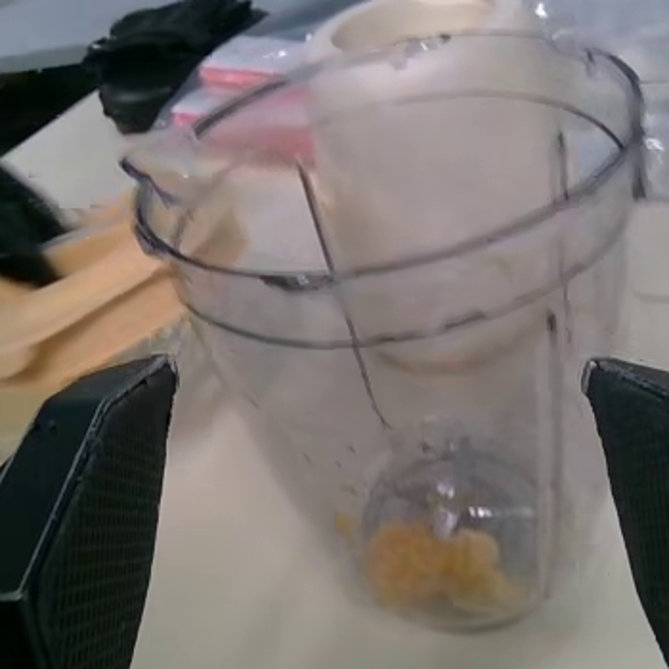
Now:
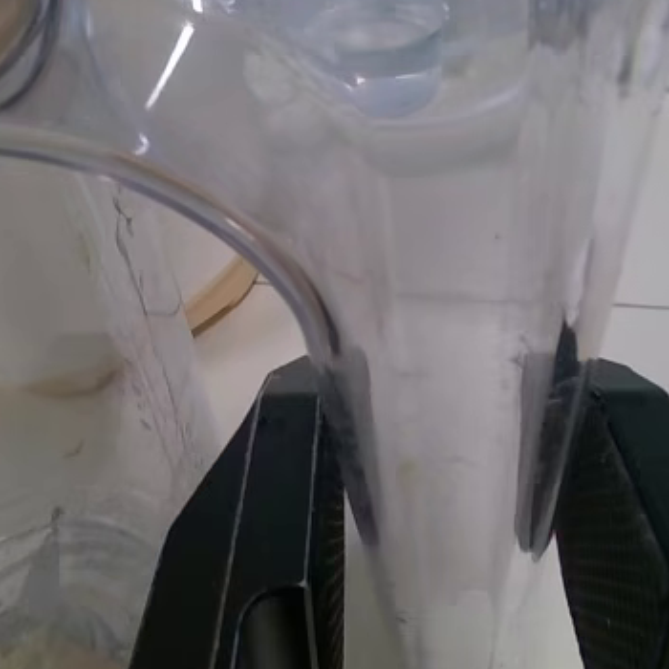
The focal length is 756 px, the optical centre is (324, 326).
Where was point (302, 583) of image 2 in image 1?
on the gripper
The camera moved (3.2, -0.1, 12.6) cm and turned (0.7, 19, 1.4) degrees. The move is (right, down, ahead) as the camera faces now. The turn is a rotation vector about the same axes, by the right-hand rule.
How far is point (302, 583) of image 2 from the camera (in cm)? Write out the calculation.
In image 1: it moves with the camera, so can't triangulate
Depth ≈ 5.9 cm
